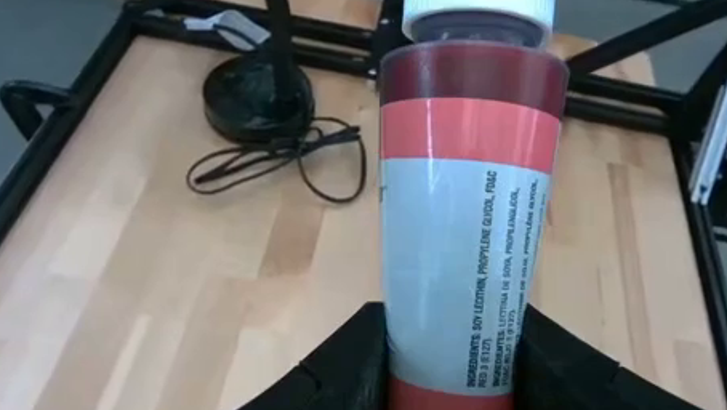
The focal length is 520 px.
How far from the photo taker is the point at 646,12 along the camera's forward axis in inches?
92.58

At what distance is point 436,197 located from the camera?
8.7 cm

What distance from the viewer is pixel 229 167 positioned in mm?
581

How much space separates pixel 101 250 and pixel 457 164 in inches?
19.96

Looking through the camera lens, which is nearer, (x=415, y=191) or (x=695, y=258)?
(x=415, y=191)

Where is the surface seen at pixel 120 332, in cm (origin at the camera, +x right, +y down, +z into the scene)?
(-21.5, 11.4, 46.8)

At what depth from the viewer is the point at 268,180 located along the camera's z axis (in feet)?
1.907

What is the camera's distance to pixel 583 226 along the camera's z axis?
58.3 centimetres

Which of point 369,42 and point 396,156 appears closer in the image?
point 396,156

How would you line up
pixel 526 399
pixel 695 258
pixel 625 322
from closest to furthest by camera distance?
pixel 526 399 < pixel 625 322 < pixel 695 258

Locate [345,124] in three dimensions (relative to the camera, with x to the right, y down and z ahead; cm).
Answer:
(-2.0, -9.3, 61.2)

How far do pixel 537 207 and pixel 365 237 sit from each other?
461mm

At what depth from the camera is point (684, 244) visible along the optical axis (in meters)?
0.582

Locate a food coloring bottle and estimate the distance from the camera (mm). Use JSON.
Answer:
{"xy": [465, 233], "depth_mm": 85}

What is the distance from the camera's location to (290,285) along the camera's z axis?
1.670ft

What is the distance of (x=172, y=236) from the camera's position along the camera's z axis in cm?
53.0

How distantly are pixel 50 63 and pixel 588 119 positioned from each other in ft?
5.926

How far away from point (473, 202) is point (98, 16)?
2250 millimetres
